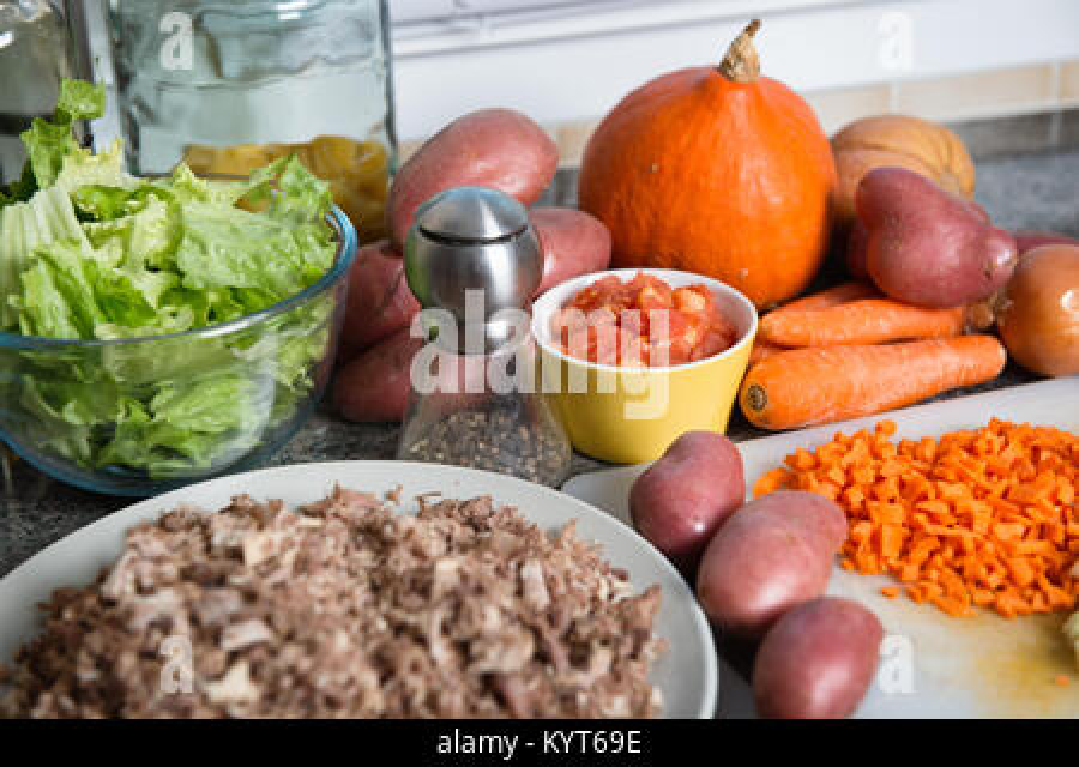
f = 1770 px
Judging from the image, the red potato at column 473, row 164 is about 8.8 centimeters long.
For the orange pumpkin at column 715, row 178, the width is 13.5 centimeters.
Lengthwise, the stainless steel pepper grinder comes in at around 12.8 centimeters.
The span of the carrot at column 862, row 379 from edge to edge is 3.4 centimeters.
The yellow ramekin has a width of 9.6 centimeters.
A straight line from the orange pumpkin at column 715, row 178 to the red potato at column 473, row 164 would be 12.5 centimeters long.
